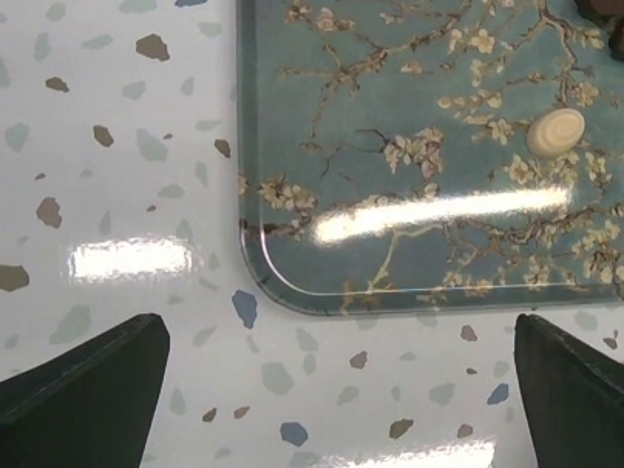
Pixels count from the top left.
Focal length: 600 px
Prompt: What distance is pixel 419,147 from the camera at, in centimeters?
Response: 35.3 cm

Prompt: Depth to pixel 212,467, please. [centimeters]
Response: 32.7 cm

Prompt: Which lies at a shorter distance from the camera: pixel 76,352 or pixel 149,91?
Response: Pixel 76,352

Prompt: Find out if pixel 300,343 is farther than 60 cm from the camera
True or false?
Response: False

